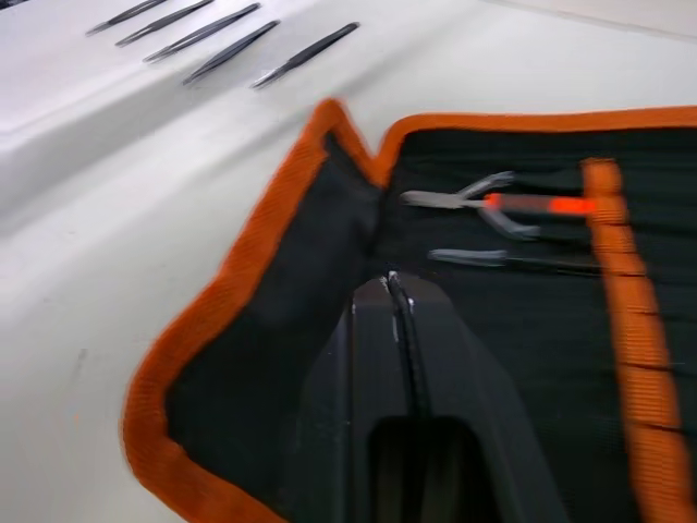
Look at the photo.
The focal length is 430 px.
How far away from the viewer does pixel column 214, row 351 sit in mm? 107 millimeters.
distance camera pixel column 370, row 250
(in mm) 161 millimeters.
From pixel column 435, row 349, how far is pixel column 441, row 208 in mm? 114 millimeters.
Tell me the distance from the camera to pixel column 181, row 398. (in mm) 99 millimeters.
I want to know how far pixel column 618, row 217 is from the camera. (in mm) 153 millimeters.
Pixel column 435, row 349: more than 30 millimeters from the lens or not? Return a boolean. True
